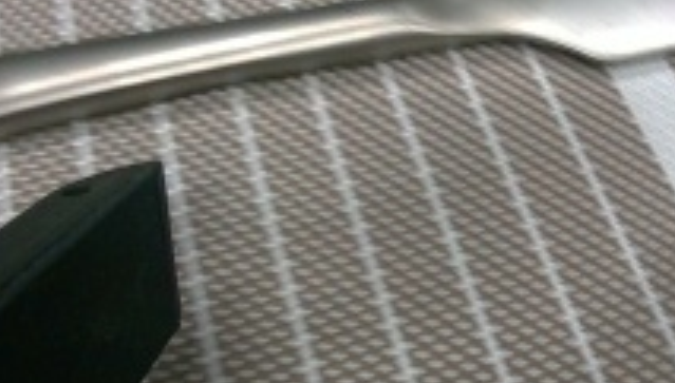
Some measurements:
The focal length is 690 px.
measured depth of the spot at pixel (378, 311) - 10.4 cm
lens-to-spot at pixel (648, 216) distance - 10.5 cm
the knife at (410, 49) distance to camera - 12.0 cm
the spot at pixel (492, 36) depth value - 11.9 cm
camera range to the spot at pixel (128, 381) - 8.1 cm
